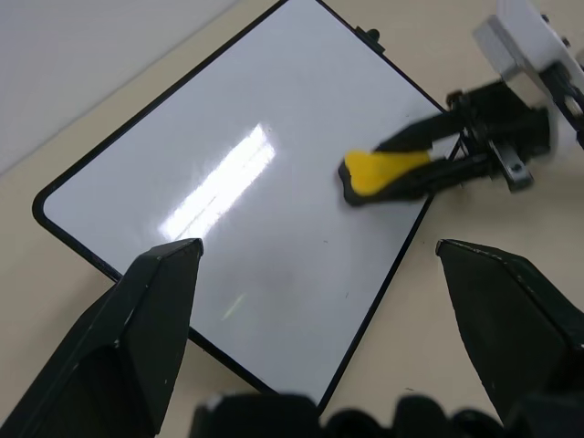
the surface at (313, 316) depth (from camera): 208 millimetres.
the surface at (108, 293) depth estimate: 69 millimetres.
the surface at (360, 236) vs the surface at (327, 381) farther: The surface at (360, 236).
